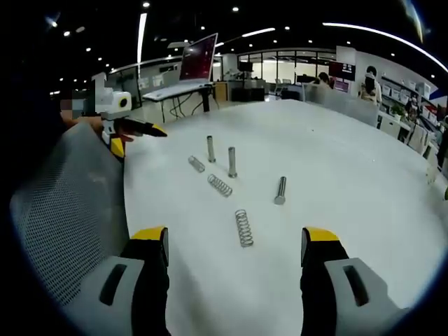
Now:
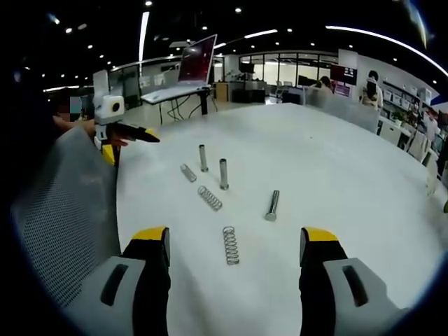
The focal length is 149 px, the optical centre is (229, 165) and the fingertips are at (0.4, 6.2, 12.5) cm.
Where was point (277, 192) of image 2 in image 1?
[284, 178]
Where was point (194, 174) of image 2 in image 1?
[202, 164]
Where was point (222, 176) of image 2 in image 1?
[231, 164]
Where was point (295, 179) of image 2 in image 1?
[299, 167]
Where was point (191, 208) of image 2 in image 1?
[201, 195]
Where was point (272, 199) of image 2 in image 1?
[280, 185]
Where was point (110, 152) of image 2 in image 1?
[119, 145]
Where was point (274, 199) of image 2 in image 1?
[282, 184]
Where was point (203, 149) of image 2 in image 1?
[211, 140]
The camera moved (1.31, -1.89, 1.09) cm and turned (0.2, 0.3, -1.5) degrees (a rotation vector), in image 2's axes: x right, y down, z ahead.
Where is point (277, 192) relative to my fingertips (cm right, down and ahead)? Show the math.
Match in image 1: (284, 178)
Lens distortion: small
Without the rotation = (284, 178) rotated by (-0.2, -0.3, 1.5) degrees = (283, 180)
Shift in y = 180 - 192 = -12 px
Pixels from centre = 180 - 165 = 15 px
Depth = (focal length × move down - pixels from centre × move ahead) / shift = (149 × (-1.89) - 15 × 1.09) / (-12) = (-281.61 - 16.35) / (-12) = -297.96 / (-12) = 24.8 cm
Right of the camera ≈ 8.3 cm
Down from the camera ≈ 4.7 cm
From the fingertips = (right, down, depth) - fingertips = (8.3, 4.7, 24.8) - (0.4, 6.2, 12.5) = (7.9, -1.5, 12.3) cm
Between the fingers? no
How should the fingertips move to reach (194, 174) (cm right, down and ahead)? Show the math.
Match in image 1: (202, 164)
Lens distortion: small
Without the rotation = (202, 164) rotated by (-0.2, -0.3, 1.5) degrees = (201, 164)
Shift in y = 164 - 174 = -10 px
Pixels from centre = 164 - 165 = -1 px
Depth = (focal length × move down - pixels from centre × move ahead) / shift = (149 × (-1.89) - (-1) × 1.09) / (-10) = (-281.61 - (-1.09)) / (-10) = -280.52 / (-10) = 28.1 cm
Right of the camera ≈ -6.9 cm
Down from the camera ≈ 1.8 cm
From the fingertips = (right, down, depth) - fingertips = (-6.9, 1.8, 28.1) - (0.4, 6.2, 12.5) = (-7.3, -4.4, 15.6) cm
Between the fingers? no
